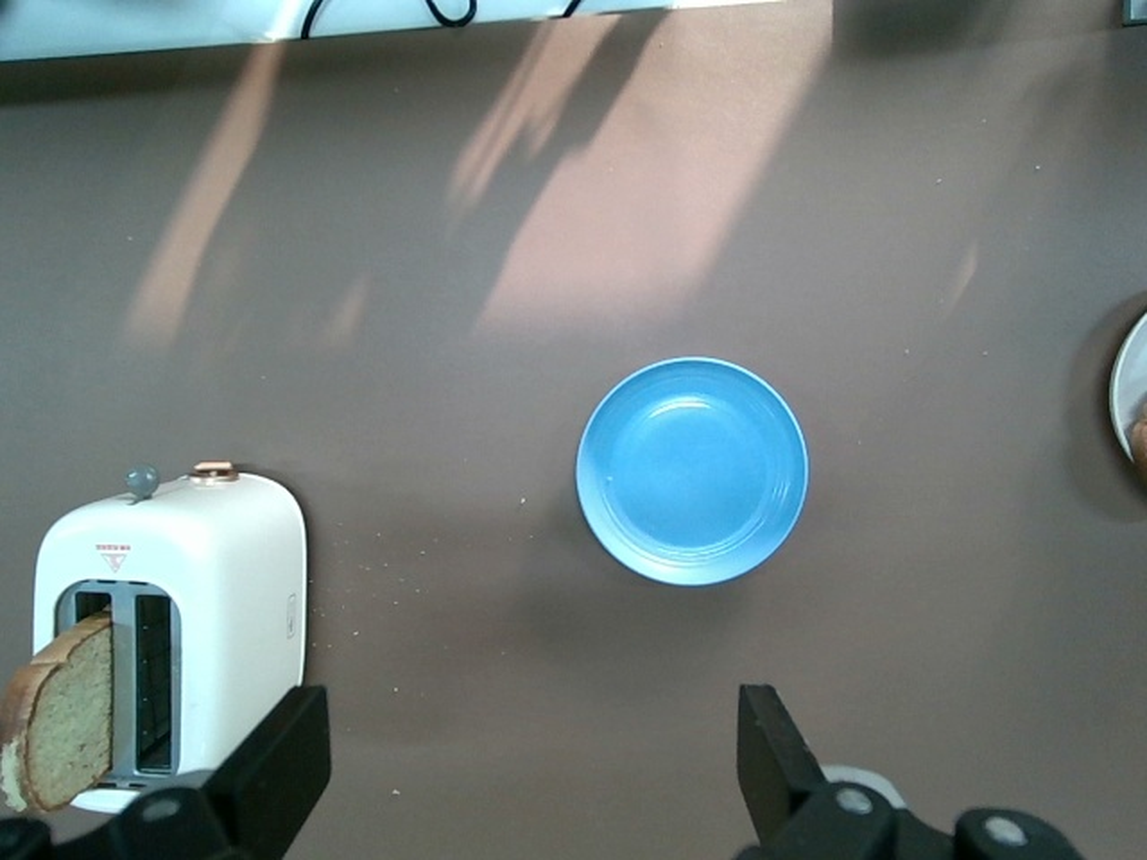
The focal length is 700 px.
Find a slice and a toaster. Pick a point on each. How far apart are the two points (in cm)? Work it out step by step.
Slice: at (63, 706), depth ≈ 43.9 cm
Toaster: at (198, 592), depth ≈ 47.3 cm
Difference in the image plane ≈ 9.4 cm
Depth difference = 47.3 - 43.9 = 3.4 cm
Distance = sqrt(difference in the image plane^2 + depth difference^2) = sqrt(9.4^2 + 3.4^2) = 10.0 cm
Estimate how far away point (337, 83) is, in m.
0.604
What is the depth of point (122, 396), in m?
0.628
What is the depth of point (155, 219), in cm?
61.5
